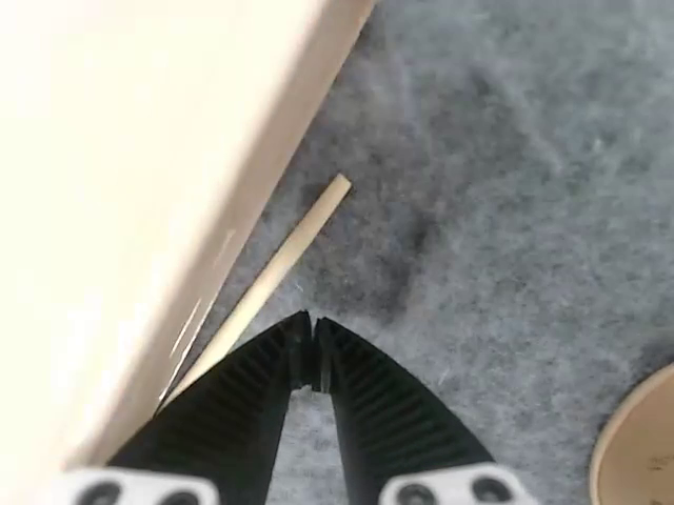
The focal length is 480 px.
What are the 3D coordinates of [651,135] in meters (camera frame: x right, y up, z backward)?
(0.078, 0.028, -0.118)

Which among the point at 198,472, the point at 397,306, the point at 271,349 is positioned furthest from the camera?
the point at 397,306

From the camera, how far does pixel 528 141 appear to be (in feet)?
0.40

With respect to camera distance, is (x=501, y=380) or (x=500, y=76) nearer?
(x=500, y=76)

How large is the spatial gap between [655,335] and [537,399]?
3.7cm

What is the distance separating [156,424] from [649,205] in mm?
126

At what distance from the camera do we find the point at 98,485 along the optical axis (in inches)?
2.81

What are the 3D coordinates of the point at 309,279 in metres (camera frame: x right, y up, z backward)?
(-0.007, -0.009, -0.136)

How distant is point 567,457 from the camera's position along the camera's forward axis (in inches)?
5.74

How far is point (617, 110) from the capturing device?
4.60 inches

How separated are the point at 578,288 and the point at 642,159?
37mm

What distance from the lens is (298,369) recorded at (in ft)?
0.39

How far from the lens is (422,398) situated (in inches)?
3.81

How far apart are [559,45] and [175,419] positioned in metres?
0.12

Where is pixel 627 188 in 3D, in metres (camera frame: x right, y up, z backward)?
(0.075, 0.015, -0.122)

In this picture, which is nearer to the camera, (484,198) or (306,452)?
(484,198)

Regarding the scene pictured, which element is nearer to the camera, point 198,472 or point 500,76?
point 198,472

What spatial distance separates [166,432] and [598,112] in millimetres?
120

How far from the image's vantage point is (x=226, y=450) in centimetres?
8.3

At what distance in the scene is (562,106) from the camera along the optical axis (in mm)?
118

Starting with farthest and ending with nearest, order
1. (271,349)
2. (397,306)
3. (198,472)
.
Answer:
(397,306)
(271,349)
(198,472)

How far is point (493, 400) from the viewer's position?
14.3 cm
